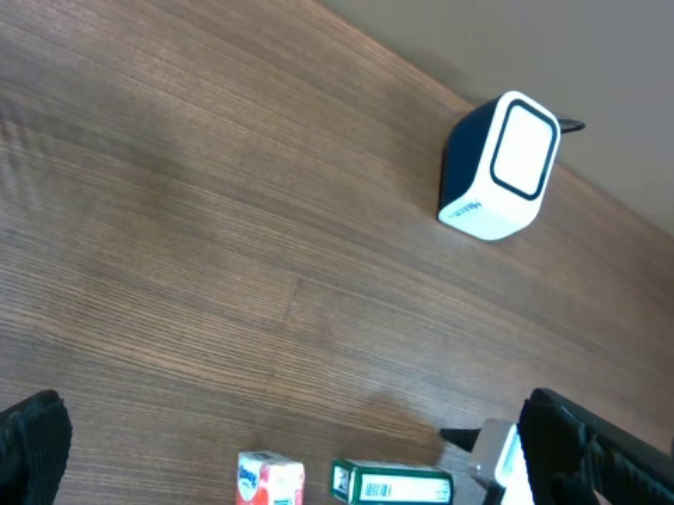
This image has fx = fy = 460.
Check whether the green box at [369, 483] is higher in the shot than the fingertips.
No.

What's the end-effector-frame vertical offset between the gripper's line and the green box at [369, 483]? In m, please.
Down 0.216 m.

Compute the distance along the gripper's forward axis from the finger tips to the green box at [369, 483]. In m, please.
0.147 m.

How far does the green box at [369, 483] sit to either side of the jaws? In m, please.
Right 0.052 m.

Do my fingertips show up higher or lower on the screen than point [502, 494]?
Higher.

